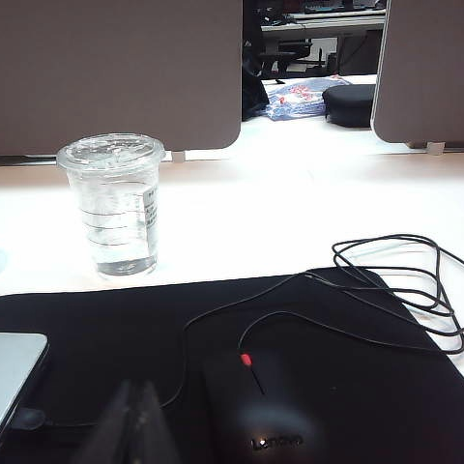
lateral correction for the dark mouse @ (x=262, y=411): right
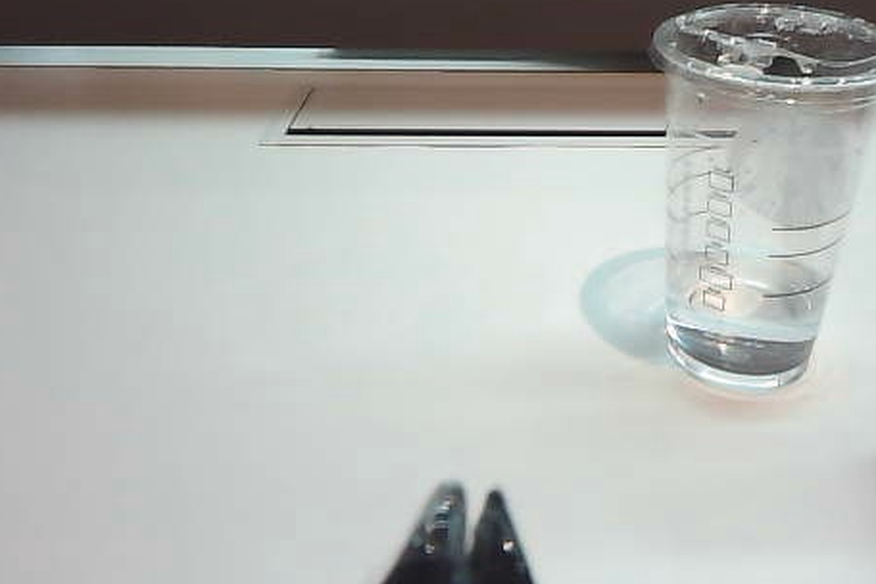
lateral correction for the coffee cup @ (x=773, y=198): right
